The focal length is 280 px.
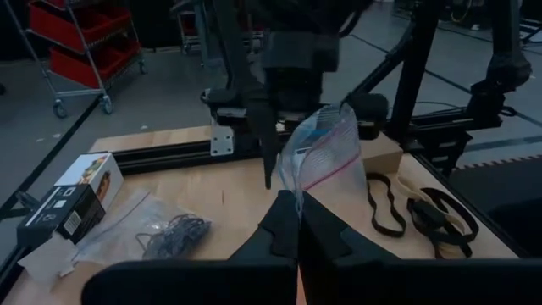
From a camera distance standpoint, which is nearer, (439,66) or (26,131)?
(26,131)

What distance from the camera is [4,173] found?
183.7 cm

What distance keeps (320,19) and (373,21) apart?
5.35 metres

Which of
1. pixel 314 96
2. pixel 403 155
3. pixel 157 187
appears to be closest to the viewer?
pixel 314 96

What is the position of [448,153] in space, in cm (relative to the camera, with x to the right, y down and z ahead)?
(45.3, -0.3, 70.2)

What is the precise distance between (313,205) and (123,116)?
109.63 inches

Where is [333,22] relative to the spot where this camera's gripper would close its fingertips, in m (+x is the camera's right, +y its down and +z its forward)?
(0.048, -0.147, 0.154)

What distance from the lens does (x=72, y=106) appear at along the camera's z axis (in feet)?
8.94

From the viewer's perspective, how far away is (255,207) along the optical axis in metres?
0.50

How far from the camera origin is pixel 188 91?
2.89 metres

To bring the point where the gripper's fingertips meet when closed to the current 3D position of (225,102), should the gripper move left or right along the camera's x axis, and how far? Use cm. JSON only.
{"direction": "left", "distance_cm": 6.1}

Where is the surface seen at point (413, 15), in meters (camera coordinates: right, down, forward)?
(0.271, -0.268, 0.523)

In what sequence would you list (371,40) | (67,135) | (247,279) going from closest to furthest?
(247,279) → (67,135) → (371,40)

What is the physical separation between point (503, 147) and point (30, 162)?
332.9 cm

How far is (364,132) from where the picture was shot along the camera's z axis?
297 millimetres

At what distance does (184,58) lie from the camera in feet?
12.90

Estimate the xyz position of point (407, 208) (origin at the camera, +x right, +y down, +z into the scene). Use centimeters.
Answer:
(23.1, 9.2, 46.7)

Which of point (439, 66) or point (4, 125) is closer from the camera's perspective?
point (4, 125)

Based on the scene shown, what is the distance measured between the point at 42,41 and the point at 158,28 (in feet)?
4.33

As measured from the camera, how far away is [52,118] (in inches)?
98.47

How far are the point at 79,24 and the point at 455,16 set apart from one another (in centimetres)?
542.7

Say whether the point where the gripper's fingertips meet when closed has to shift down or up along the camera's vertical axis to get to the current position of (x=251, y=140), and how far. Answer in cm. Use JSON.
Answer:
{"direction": "up", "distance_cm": 5.2}

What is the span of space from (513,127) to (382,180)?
2.29 metres

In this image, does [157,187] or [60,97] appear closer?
[157,187]

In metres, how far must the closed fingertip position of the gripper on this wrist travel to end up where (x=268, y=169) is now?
0.17

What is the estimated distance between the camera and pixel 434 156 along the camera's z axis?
699mm

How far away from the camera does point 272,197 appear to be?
1.690 feet
